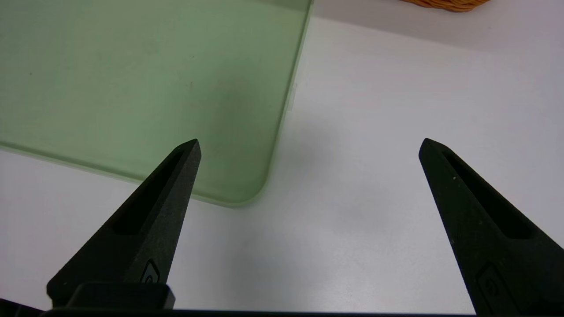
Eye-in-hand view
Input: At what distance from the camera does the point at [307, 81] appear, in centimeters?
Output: 30.8
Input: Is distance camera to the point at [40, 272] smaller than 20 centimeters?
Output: no
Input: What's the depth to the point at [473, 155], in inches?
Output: 11.4
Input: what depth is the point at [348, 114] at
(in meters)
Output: 0.300
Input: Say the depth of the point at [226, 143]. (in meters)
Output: 0.297
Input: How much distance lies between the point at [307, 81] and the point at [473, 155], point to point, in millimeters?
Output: 187
